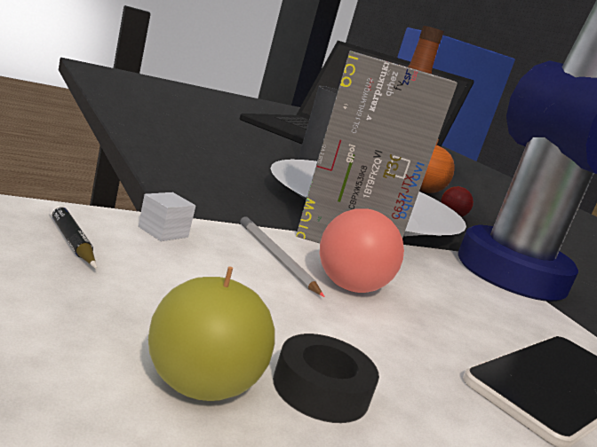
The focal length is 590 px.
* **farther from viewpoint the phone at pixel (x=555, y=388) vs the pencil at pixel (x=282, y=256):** the pencil
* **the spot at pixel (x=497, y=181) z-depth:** 122.2 cm
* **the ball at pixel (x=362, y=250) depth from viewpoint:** 43.6 cm
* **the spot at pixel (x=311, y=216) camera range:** 55.2 cm
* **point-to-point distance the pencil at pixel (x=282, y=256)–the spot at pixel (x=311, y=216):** 8.0 cm
